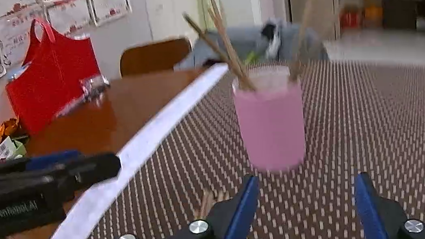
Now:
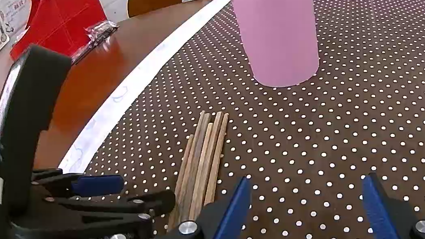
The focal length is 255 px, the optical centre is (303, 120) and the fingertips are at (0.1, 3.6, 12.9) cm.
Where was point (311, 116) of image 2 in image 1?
[301, 196]
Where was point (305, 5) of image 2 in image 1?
[296, 104]
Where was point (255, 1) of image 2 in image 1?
[255, 102]
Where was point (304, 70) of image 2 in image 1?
[293, 155]
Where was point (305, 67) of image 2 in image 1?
[294, 152]
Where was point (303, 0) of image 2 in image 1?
[294, 102]
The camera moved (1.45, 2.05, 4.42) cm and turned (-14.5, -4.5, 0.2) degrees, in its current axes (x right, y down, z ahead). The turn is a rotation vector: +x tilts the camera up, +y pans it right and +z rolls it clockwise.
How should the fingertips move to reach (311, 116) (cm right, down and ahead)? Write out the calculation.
Match in image 1: (301, 196)
Lens distortion: too large to triangulate
Depth by eye ≈ 25.9 cm
Right of the camera = (x − centre x) × depth ÷ focal length = (311 − 303) × 25.9 ÷ 255 = 0.8 cm
Down from the camera = (y − centre y) × depth ÷ focal length = (116 − 120) × 25.9 ÷ 255 = -0.4 cm
From the fingertips = (right, down, depth) − fingertips = (0.8, -0.4, 25.9) − (0.1, 3.6, 12.9) = (0.7, -4.0, 13.0) cm
Between the fingers? no
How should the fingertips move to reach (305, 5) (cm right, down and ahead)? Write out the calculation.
Match in image 1: (296, 104)
Lens distortion: too large to triangulate
Depth by eye ≈ 23.1 cm
Right of the camera ≈ 0.2 cm
Down from the camera ≈ -11.2 cm
From the fingertips = (right, down, depth) − fingertips = (0.2, -11.2, 23.1) − (0.1, 3.6, 12.9) = (0.1, -14.8, 10.2) cm
Between the fingers? no
